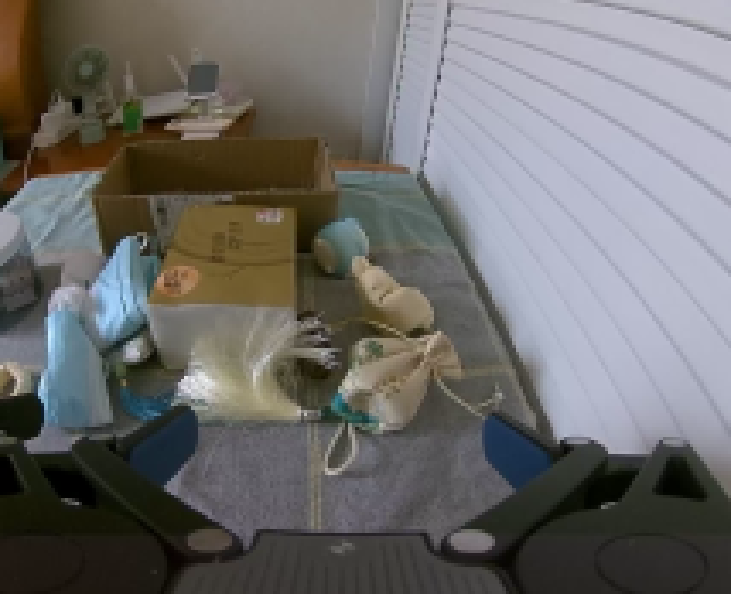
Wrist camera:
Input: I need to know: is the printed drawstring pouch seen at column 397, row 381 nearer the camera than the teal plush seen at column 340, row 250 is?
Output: Yes
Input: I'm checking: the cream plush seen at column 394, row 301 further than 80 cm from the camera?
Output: No
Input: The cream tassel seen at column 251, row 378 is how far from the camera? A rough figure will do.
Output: Looks like 27 cm.
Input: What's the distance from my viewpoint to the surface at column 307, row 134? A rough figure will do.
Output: Maybe 108 cm.
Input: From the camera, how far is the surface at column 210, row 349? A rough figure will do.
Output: Around 27 cm.
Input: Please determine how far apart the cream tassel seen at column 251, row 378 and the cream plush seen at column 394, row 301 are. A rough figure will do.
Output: I'd say 11 cm.
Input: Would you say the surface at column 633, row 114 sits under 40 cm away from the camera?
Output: Yes
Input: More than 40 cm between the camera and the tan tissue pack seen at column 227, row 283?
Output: No
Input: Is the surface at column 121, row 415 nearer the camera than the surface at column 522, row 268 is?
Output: Yes
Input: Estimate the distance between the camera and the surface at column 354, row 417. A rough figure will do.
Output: The depth is 27 cm.
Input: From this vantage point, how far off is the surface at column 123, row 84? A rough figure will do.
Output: The depth is 91 cm.
